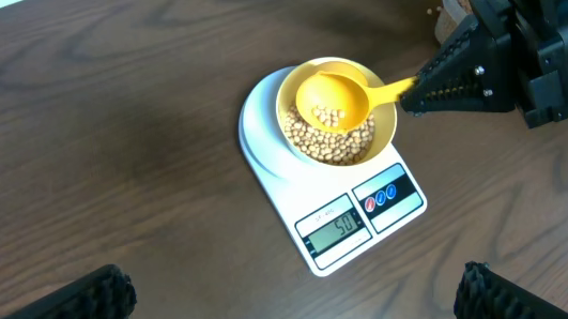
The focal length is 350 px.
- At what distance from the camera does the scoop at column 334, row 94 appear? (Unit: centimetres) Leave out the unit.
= 31.1
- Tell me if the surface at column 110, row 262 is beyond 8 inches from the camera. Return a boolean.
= True
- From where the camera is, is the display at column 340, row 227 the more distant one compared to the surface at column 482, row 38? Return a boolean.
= True
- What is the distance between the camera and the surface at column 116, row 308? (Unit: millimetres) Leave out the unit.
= 93
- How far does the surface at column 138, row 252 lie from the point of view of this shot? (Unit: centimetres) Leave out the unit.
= 35.6
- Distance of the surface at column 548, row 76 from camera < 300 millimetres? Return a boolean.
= True
